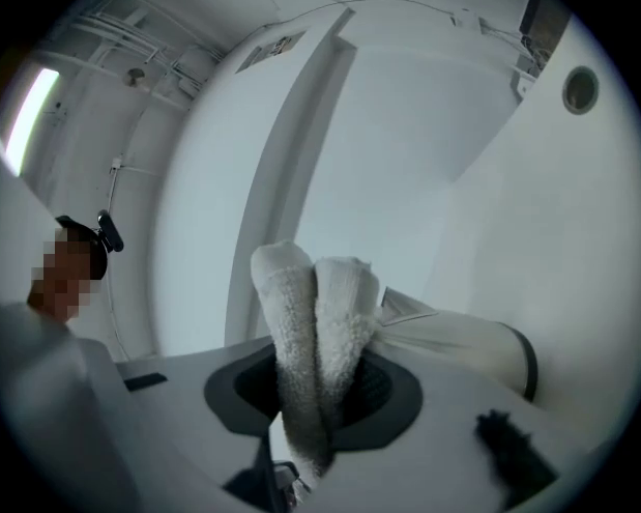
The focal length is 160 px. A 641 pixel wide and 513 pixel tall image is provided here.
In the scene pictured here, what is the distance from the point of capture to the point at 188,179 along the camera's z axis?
2.464 ft

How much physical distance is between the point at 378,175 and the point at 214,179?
2.469ft

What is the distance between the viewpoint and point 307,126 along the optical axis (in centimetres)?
61.8

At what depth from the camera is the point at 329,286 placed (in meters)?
0.082

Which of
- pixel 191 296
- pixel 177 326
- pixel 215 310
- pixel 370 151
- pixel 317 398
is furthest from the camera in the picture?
pixel 177 326

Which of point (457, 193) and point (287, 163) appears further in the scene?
point (287, 163)

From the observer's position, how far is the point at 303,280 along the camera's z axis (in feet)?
0.279

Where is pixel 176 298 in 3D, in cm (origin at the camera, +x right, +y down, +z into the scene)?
(-101.1, 30.4, 84.3)

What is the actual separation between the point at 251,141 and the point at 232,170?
0.152 metres

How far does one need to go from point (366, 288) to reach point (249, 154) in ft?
2.343

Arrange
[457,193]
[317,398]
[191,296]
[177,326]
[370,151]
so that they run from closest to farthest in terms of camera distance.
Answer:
[317,398]
[457,193]
[370,151]
[191,296]
[177,326]

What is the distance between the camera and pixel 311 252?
619 millimetres

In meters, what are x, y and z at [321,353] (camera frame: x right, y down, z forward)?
(0.001, 0.050, 0.072)

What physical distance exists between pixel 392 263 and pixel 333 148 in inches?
20.47

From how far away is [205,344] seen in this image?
0.709 m

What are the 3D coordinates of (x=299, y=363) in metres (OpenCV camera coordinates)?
(-0.010, 0.053, 0.068)

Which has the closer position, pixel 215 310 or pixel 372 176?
pixel 372 176

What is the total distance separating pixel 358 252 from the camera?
1.833 feet

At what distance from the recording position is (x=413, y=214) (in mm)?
492

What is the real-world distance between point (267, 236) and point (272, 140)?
0.413m

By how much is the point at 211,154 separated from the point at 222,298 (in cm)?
77.3

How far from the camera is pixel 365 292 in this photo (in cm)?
8.3

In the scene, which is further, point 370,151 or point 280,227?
point 280,227
